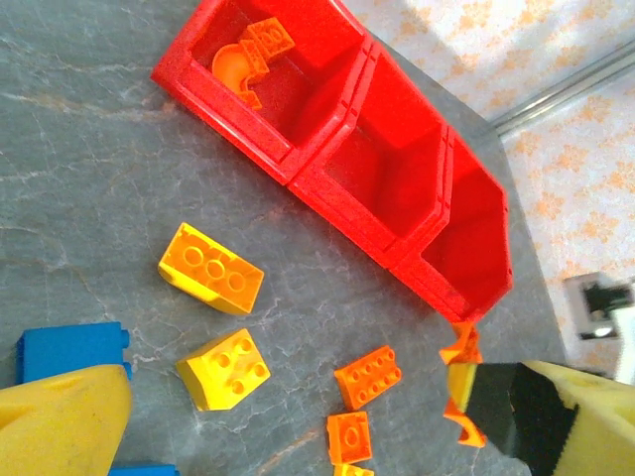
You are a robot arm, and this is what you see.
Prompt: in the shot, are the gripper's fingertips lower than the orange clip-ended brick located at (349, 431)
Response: No.

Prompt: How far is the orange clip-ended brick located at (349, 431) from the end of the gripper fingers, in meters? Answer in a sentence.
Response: The orange clip-ended brick located at (349, 431) sits 0.220 m from the gripper's fingertips.

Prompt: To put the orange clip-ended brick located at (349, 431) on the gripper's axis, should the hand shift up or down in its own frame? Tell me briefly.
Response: It's down in the gripper's frame.

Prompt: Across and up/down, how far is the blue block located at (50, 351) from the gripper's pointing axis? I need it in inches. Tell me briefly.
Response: Move the gripper 4.5 in left and 1.7 in down.

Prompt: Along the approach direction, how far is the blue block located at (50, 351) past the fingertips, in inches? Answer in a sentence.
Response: Along where the gripper points, the separation between its tips and the blue block located at (50, 351) is 2.3 in.

